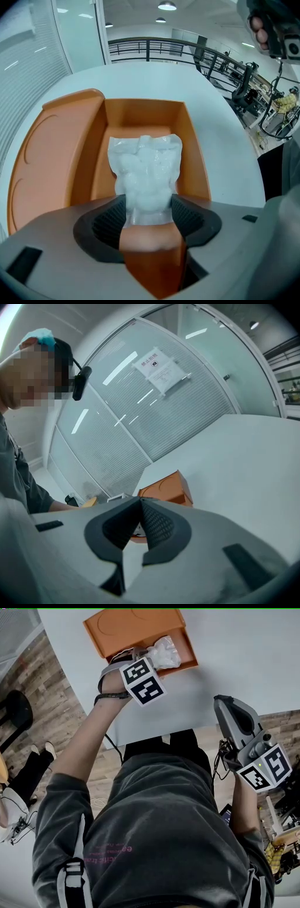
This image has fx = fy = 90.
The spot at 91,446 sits 112 centimeters from the camera.
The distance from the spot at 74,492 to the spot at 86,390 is 243 centimeters.
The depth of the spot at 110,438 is 102 centimeters.
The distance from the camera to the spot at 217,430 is 56 centimeters.
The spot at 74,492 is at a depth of 176 centimeters.
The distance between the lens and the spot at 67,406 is 94 centimeters.
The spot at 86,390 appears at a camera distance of 83 centimeters.
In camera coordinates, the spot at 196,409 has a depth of 77 centimeters.
